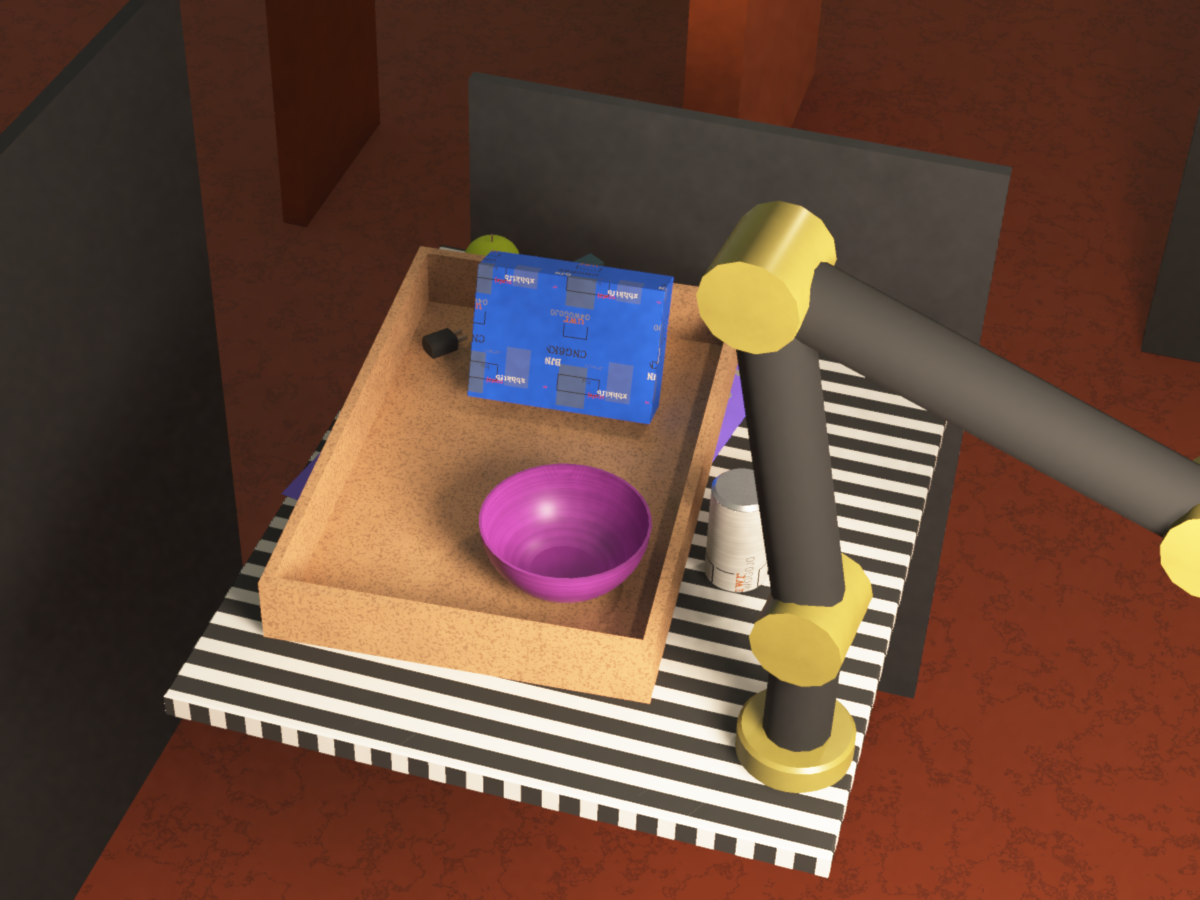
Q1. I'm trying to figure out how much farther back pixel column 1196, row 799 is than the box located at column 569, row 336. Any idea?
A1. 0.65 m

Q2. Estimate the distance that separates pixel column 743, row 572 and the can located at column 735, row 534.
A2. 0.05 m

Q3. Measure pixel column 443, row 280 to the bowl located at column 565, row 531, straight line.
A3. 0.44 m

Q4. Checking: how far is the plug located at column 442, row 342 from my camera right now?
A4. 2.48 m

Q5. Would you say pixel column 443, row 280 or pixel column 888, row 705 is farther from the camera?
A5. pixel column 888, row 705

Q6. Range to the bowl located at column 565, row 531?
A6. 2.25 m

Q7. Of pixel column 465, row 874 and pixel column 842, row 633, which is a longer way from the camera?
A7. pixel column 465, row 874

